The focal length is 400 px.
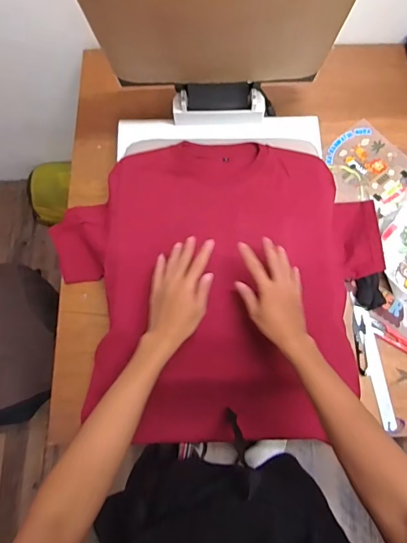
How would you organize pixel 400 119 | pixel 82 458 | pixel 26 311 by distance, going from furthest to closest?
1. pixel 26 311
2. pixel 400 119
3. pixel 82 458

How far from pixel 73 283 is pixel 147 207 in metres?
0.235

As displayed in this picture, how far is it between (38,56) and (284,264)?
1.499m

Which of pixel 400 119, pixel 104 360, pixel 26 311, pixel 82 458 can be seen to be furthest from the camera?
pixel 26 311

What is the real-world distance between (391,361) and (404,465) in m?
0.376

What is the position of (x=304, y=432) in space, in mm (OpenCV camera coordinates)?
(182, 286, 732)

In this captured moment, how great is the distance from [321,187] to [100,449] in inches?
22.96

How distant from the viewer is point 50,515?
449mm

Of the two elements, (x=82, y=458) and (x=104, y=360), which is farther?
(x=104, y=360)

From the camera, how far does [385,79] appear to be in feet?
3.098

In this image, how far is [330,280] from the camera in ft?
2.354

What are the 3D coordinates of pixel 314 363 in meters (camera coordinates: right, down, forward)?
(0.156, 0.128, 0.566)

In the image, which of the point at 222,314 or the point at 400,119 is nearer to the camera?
the point at 222,314

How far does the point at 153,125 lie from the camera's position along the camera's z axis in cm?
86.8

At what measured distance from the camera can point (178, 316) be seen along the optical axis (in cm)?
61.7

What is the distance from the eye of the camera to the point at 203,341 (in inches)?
30.19

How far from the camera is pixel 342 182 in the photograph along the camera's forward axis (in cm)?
88.7

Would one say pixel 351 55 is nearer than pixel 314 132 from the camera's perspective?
No

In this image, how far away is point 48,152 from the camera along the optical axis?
1.819m

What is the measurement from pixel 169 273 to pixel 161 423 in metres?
0.286

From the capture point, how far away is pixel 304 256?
72.6 cm

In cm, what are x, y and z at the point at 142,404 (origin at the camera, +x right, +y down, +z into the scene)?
(-8.2, 17.8, 56.0)

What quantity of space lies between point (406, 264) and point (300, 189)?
28.0cm
